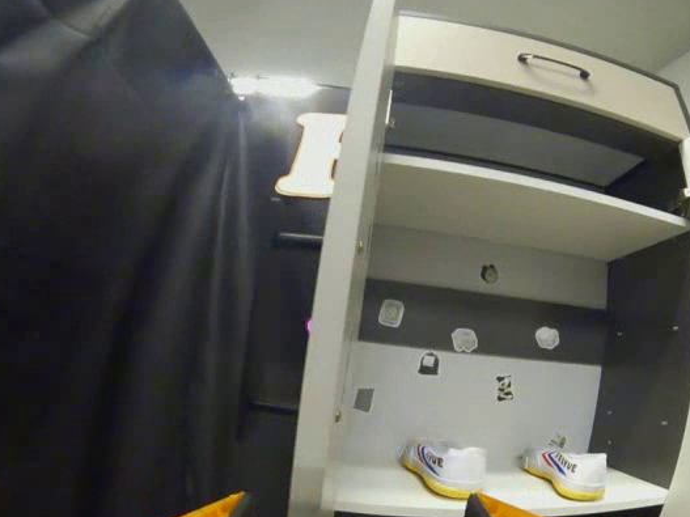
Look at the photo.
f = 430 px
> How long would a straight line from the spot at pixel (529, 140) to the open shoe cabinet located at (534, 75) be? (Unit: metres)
0.165 metres.
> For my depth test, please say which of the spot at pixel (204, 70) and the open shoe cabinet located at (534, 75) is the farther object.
The spot at pixel (204, 70).
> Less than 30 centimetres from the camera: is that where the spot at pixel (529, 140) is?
Nope.
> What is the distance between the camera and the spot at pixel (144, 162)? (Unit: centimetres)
76.9 centimetres.
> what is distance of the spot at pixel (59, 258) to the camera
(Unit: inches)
21.4 inches.
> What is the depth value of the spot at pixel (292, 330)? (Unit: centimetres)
96.3 centimetres.
